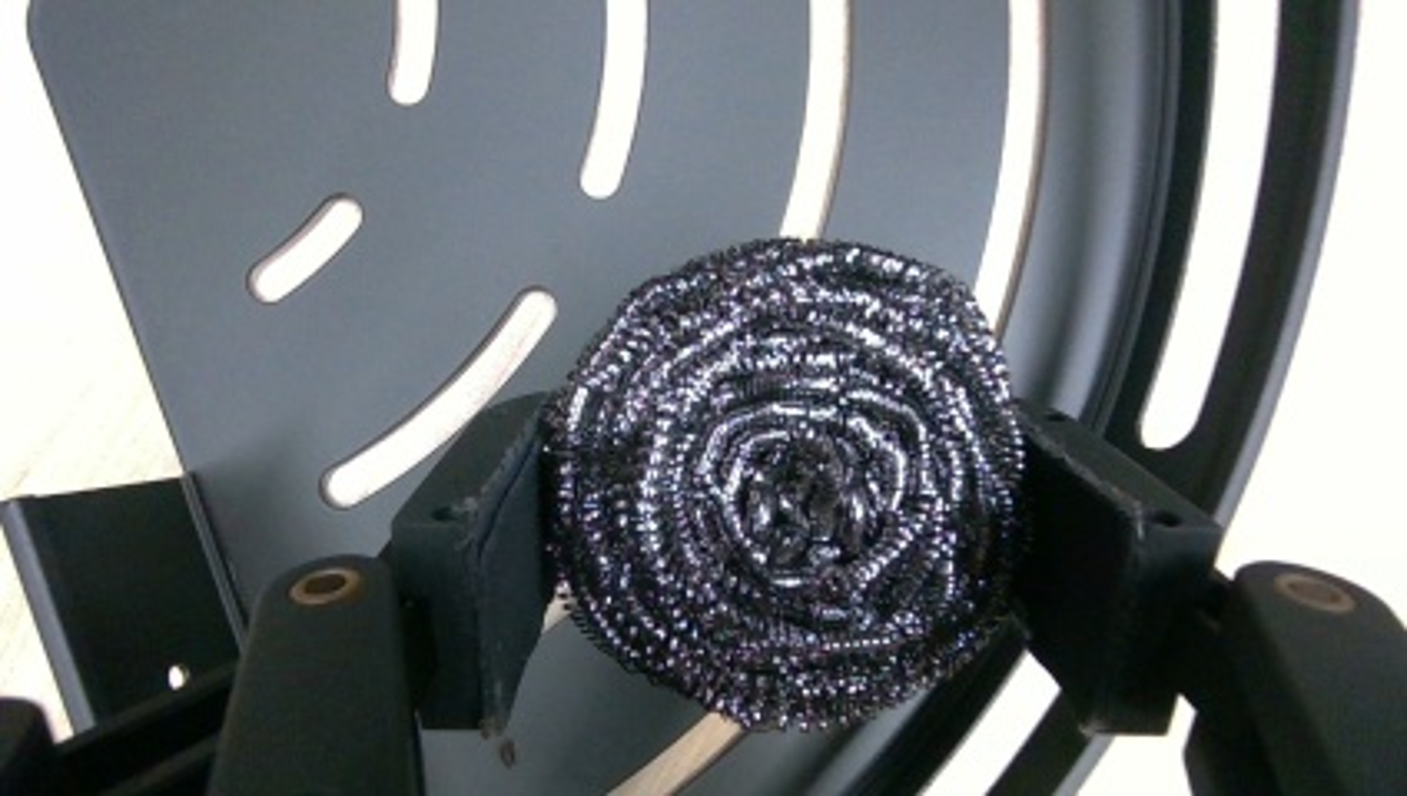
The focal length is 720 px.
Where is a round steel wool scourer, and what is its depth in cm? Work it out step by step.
Location: (784, 439)
Opposite edges: (775, 240), (793, 724)
Span in pixels = √((793 − 775)² + (724 − 240)²) = 484 px
Actual span ≈ 5.6 cm
Depth = focal length × actual span ÷ span in pixels = 720 × 5.6 ÷ 484 = 8.3 cm
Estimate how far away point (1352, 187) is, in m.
0.148
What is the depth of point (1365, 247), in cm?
14.8
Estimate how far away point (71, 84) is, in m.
0.135
